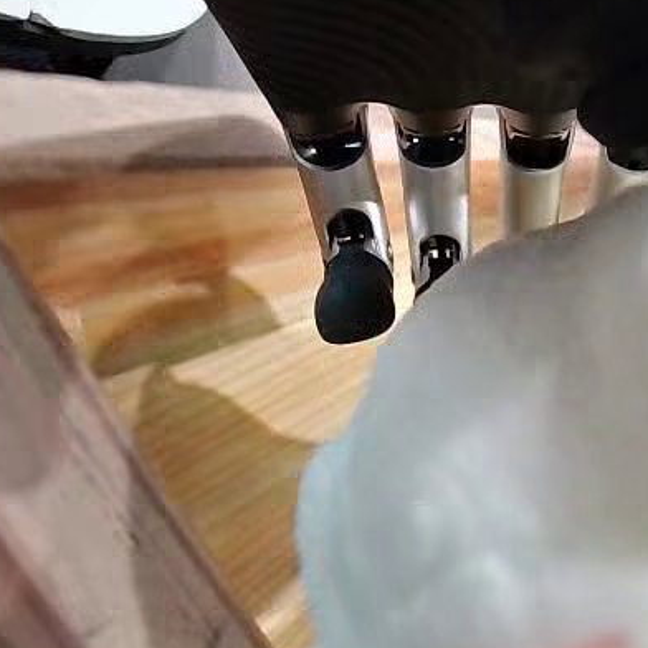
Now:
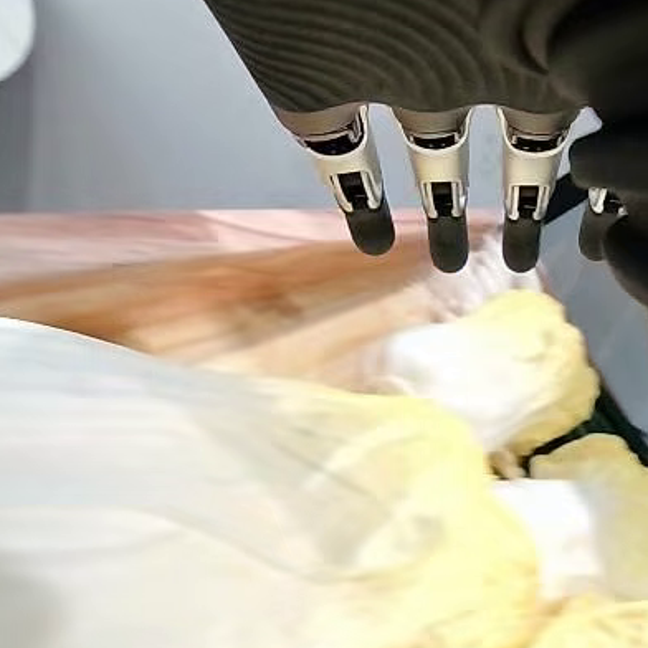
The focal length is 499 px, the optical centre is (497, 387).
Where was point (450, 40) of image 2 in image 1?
on the gripper
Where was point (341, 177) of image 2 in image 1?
on the gripper
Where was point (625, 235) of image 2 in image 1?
on the gripper
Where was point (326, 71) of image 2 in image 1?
on the gripper
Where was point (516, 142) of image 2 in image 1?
on the gripper
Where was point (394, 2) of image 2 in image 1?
on the gripper
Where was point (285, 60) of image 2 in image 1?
on the gripper
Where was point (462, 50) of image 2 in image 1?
on the gripper
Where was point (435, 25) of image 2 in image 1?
on the gripper
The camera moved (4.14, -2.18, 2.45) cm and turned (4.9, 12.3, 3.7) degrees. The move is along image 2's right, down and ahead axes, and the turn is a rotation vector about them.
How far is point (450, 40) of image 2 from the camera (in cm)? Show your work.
Match in image 1: it moves with the camera, so can't triangulate
Depth ≈ 6.9 cm
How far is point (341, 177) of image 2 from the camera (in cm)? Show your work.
Match in image 1: it moves with the camera, so can't triangulate
Depth ≈ 14.4 cm
